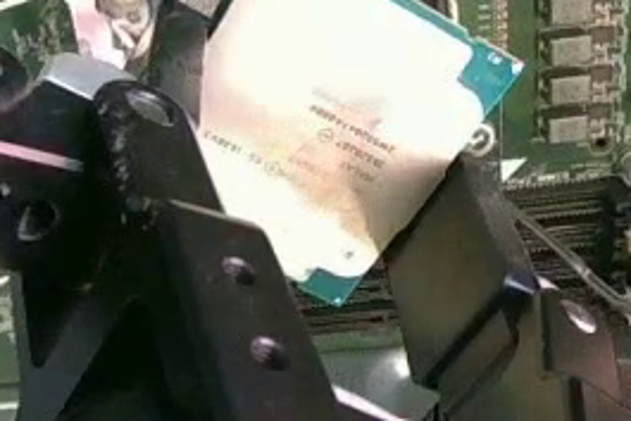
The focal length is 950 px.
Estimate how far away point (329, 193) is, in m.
0.149
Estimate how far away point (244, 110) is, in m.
0.142
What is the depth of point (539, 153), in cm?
24.6
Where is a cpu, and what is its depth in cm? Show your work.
Location: (339, 120)
Edge pixels: (205, 52), (434, 189)
Size in pixels = √((434 − 205)² + (189 − 52)²) = 267 px
Physical size ≈ 4.2 cm
Depth = focal length × physical size / size in pixels = 950 × 4.2 / 267 = 14.9 cm
